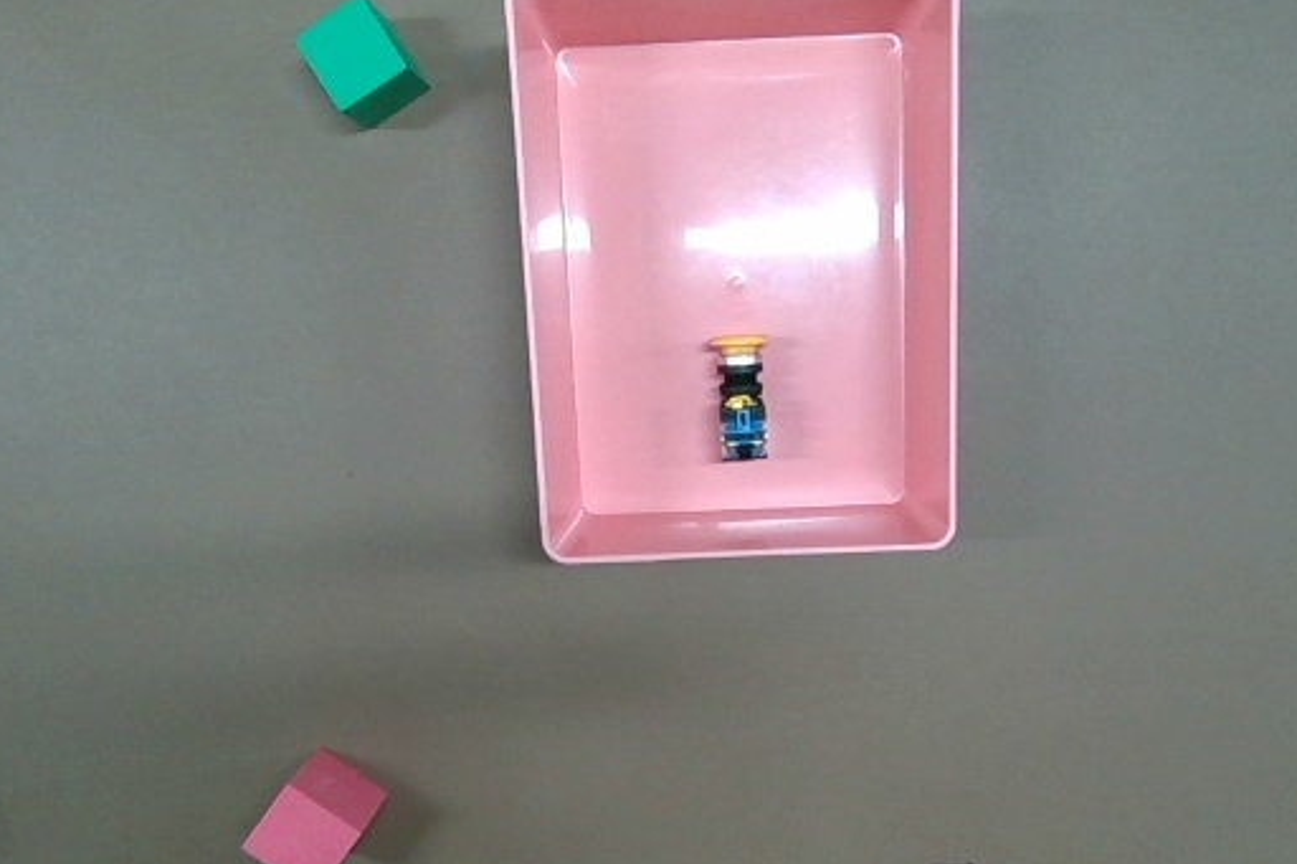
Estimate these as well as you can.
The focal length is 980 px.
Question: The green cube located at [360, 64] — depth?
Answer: 56.6 cm

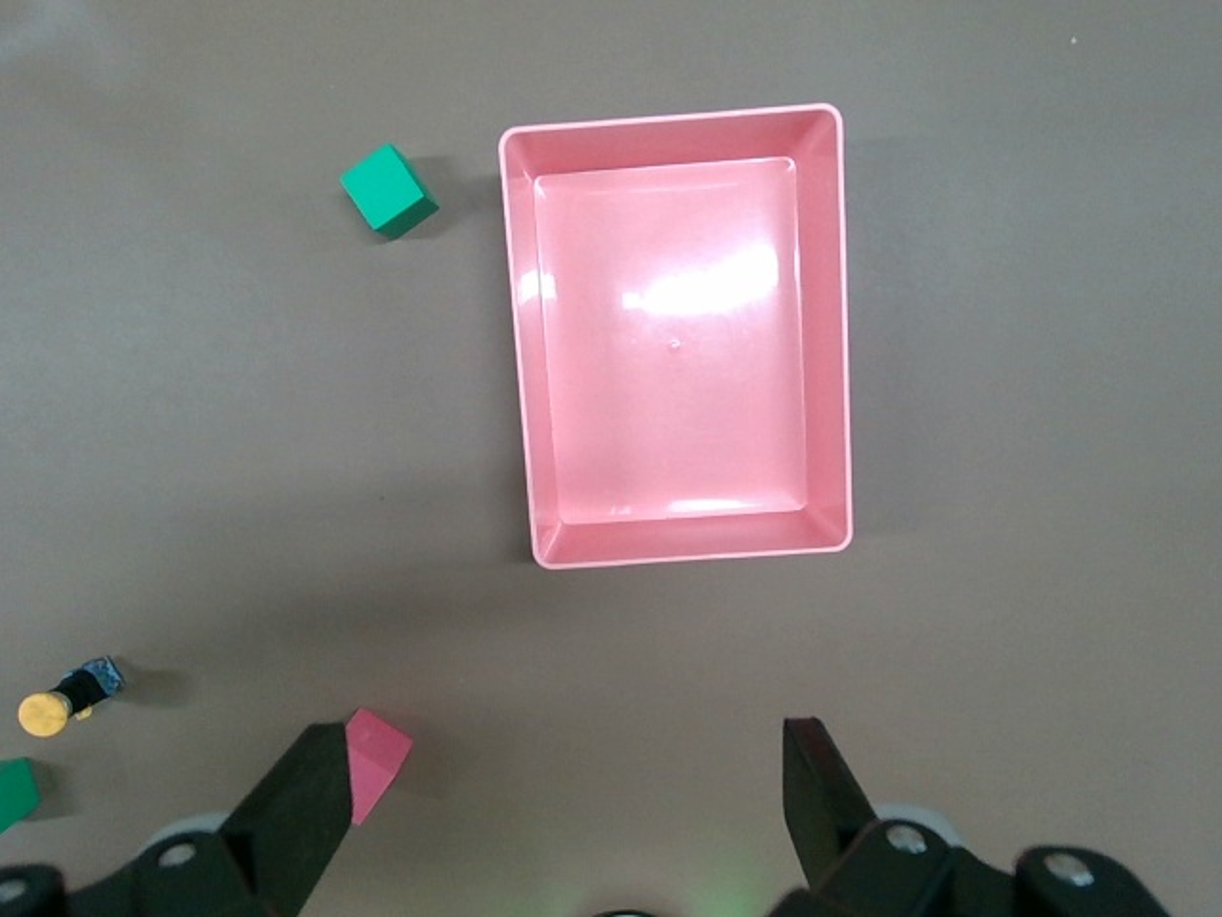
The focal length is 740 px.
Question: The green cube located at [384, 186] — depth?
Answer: 56.7 cm

